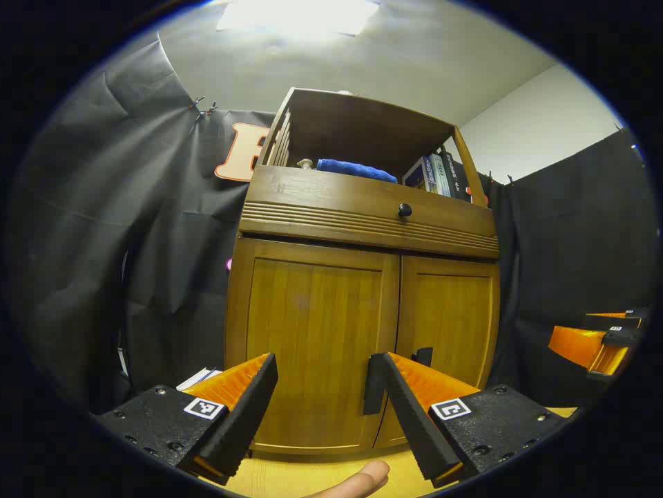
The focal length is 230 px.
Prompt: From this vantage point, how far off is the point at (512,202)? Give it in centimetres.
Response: 91.0 cm.

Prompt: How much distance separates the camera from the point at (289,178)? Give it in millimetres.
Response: 362 mm.

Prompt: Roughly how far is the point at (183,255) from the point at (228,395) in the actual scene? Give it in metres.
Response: 0.672 m.

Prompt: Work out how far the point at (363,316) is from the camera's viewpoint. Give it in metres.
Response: 0.315 m.

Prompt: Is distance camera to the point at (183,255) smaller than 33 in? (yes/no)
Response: Yes.

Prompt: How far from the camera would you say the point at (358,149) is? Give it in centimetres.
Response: 75.0 cm.

